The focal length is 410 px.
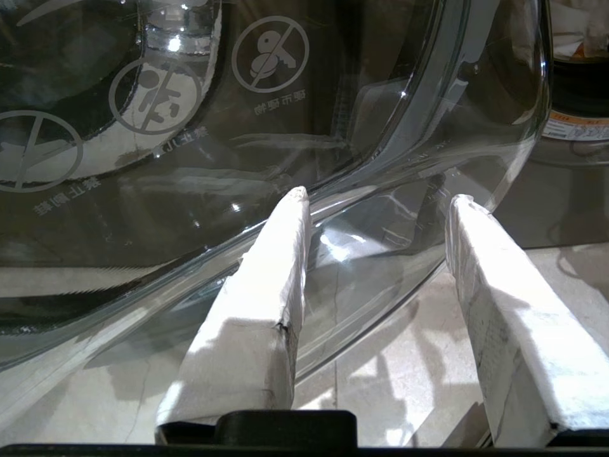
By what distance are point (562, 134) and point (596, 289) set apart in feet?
1.290

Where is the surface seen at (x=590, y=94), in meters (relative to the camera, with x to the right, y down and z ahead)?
(0.384, -0.180, 0.526)

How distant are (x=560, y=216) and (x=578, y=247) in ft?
0.577

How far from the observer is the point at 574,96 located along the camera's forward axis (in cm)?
52.4

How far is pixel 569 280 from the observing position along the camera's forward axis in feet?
2.515

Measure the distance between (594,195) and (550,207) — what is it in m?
0.068

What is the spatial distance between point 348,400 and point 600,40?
66.8 centimetres

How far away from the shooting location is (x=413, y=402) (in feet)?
2.231

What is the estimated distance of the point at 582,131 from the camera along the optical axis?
1.752 feet

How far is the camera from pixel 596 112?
1.713ft

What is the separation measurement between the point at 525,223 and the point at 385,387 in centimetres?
37.6

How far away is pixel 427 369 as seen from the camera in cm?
70.3

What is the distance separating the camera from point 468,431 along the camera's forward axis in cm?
64.7

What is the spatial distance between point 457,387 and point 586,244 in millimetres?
406

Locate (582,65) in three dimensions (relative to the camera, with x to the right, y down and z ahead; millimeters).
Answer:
(388, -228, 549)

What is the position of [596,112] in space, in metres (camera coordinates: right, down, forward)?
(0.389, -0.156, 0.522)

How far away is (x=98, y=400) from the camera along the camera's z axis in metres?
0.711

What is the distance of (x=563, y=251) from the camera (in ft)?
2.620
